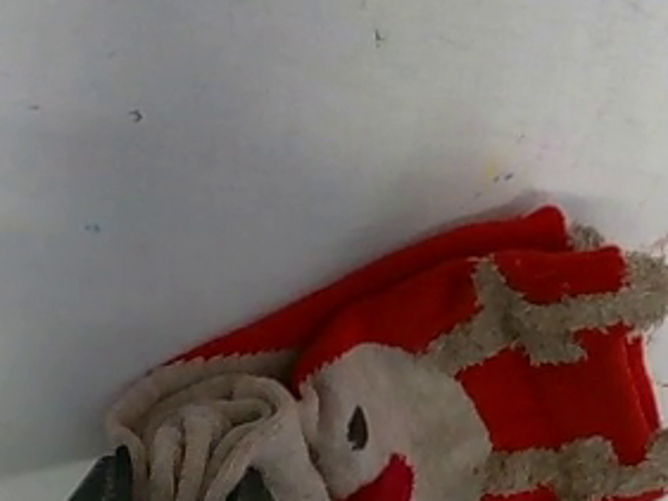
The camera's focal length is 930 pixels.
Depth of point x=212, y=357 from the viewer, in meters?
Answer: 0.150 meters
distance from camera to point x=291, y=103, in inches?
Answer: 5.2 inches
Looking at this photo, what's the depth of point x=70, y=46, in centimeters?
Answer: 11.5 centimeters
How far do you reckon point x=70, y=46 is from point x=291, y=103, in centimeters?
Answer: 3.2 centimeters
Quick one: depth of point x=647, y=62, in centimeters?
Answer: 15.8 centimeters
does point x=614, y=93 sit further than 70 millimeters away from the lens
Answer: yes
